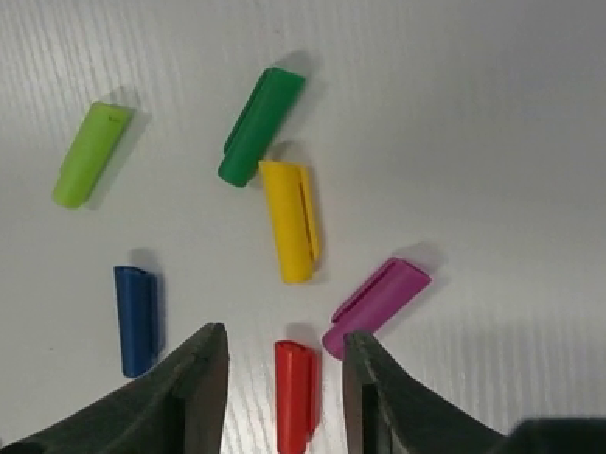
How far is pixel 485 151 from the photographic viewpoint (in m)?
0.191

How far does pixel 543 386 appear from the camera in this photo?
19.6 cm

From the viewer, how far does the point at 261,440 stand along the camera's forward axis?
22.4 centimetres

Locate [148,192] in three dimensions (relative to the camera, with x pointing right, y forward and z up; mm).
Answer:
(-56, 222, 12)

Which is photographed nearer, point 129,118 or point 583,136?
point 583,136

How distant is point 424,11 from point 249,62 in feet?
0.192

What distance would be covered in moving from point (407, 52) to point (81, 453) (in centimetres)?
15.8

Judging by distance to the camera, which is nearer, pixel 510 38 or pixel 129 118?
pixel 510 38

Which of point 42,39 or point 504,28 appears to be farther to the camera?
point 42,39

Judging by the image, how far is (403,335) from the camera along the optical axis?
0.674 ft

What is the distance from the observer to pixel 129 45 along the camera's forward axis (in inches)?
8.51

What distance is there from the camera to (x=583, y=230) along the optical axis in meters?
0.187

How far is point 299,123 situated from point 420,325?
7.9 cm

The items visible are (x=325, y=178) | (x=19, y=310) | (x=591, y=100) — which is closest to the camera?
(x=591, y=100)

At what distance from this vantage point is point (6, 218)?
0.239 m

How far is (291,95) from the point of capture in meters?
0.198

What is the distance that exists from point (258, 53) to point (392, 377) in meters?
0.131

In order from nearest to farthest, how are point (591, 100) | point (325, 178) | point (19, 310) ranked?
point (591, 100) → point (325, 178) → point (19, 310)

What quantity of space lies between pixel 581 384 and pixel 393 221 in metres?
0.080

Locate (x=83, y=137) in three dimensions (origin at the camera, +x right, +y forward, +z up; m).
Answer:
(-0.077, 0.217, 0.031)

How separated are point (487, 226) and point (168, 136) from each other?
0.370 feet

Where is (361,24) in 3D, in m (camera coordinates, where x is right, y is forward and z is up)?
(0.018, 0.196, 0.064)

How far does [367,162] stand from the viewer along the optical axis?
20.1 cm
